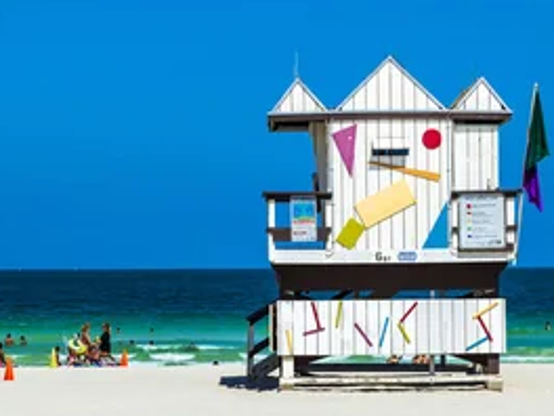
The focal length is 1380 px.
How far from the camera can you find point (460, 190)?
26.7 metres

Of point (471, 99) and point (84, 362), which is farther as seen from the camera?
point (84, 362)

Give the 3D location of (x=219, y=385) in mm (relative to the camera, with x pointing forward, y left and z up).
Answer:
(29874, 1248, -3840)

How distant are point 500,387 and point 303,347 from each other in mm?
3982

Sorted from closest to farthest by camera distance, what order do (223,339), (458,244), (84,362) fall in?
(458,244) < (84,362) < (223,339)

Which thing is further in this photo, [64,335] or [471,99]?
[64,335]

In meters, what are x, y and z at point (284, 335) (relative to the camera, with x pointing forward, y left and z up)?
(26.98, -0.15, -2.49)

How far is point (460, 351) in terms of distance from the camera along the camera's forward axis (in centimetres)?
2697

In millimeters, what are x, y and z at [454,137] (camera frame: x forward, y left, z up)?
(26871, -3471, 1376)

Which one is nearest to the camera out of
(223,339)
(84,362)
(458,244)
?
(458,244)

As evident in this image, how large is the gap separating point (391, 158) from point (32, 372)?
13035 mm

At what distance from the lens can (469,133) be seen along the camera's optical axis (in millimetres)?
26975

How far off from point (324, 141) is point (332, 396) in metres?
4.97

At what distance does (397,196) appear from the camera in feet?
87.0

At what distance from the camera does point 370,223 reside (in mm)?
26477

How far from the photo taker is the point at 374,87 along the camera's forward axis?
88.1ft

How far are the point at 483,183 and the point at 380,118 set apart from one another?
241 centimetres

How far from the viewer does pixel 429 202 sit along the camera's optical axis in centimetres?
2656

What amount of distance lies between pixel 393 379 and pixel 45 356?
3004cm

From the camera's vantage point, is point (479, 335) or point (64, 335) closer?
point (479, 335)

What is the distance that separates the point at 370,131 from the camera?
26.6 m

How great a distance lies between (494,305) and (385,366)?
3815 millimetres

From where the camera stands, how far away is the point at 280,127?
28145 millimetres
